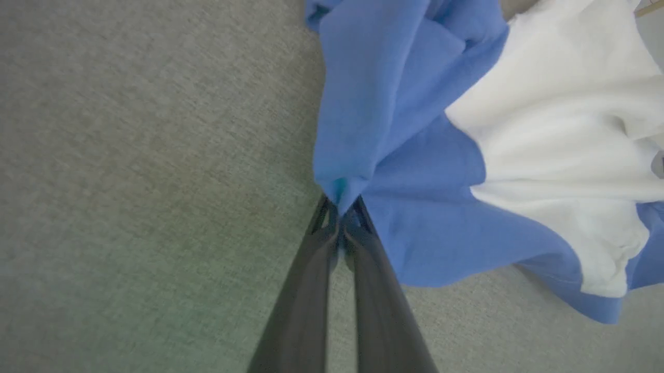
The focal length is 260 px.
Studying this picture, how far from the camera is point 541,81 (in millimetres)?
171

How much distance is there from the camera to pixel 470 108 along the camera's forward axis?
0.159 m

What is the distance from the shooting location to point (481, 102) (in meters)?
0.163

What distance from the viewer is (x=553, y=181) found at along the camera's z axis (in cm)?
16.5

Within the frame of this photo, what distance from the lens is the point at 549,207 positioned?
172 millimetres

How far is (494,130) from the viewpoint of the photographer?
15.6 centimetres

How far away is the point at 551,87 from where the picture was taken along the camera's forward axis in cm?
16.9

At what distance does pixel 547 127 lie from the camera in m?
0.164

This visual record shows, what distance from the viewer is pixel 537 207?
172mm
